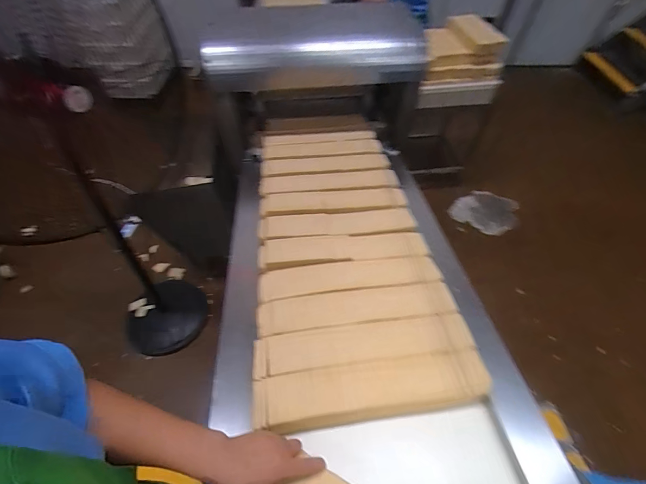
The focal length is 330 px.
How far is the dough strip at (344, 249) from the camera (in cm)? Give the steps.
Edge pixels: (258, 255), (425, 240)
Physical size ≈ 39.4 cm
Size in the image = √((425 − 258)² + (255 − 240)²) = 168 px
Distance = focal length × physical size / size in the image = 330 × 39.4 / 168 = 77.4 cm
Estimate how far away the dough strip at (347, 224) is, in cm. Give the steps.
Edge pixels: (260, 229), (414, 219)
Physical size ≈ 39.3 cm
Size in the image = √((414 − 260)² + (229 − 219)²) = 154 px
Distance = focal length × physical size / size in the image = 330 × 39.3 / 154 = 84.2 cm
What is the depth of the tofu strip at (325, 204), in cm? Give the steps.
Edge pixels: (260, 206), (406, 198)
Physical size ≈ 39.9 cm
Size in the image = √((406 − 260)² + (206 − 198)²) = 146 px
Distance = focal length × physical size / size in the image = 330 × 39.9 / 146 = 90.2 cm
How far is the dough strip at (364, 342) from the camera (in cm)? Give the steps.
Edge pixels: (252, 359), (468, 327)
Physical size ≈ 40.0 cm
Size in the image = √((468 − 252)² + (359 − 327)²) = 218 px
Distance = focal length × physical size / size in the image = 330 × 40.0 / 218 = 60.6 cm
